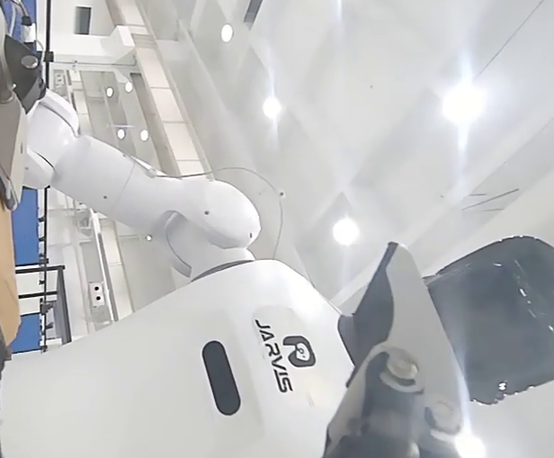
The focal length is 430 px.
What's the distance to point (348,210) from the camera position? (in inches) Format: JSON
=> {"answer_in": 207.7}
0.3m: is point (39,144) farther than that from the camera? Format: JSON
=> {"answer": true}
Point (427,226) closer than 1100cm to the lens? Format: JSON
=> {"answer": true}
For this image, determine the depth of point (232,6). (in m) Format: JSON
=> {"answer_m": 6.025}
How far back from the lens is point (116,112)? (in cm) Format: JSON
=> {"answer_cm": 670.0}
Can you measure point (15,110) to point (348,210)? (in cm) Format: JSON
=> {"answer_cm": 519.1}
